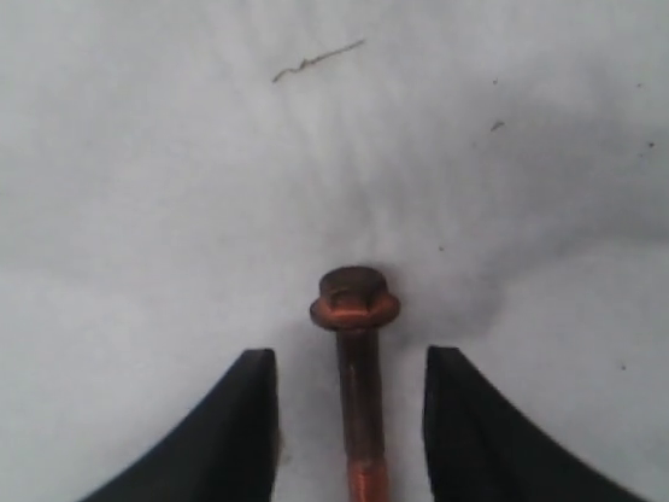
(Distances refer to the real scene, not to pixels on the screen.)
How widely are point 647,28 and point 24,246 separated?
0.495ft

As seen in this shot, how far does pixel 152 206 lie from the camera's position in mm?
138

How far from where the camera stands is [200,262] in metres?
0.142

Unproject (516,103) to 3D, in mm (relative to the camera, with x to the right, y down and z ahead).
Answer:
(42, -34, 137)

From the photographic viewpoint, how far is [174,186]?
0.137 metres

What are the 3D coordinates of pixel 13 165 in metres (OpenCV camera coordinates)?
(-0.072, -0.019, 0.135)

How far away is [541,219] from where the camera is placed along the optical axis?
14.3 centimetres

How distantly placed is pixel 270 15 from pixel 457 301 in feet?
0.262

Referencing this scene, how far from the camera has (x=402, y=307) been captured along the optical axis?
0.147m

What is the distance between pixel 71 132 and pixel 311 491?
106 millimetres

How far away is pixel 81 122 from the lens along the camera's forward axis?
0.133 meters

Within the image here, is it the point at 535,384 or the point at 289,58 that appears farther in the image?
the point at 535,384

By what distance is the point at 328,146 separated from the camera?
137 mm

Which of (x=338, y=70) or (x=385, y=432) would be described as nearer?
(x=338, y=70)

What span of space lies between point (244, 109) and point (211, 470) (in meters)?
0.083

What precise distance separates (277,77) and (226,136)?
1.8cm

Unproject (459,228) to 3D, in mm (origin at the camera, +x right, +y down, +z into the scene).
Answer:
(30, -5, 143)

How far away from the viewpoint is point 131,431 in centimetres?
15.1

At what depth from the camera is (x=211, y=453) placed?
8.0 cm

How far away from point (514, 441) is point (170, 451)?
0.151ft
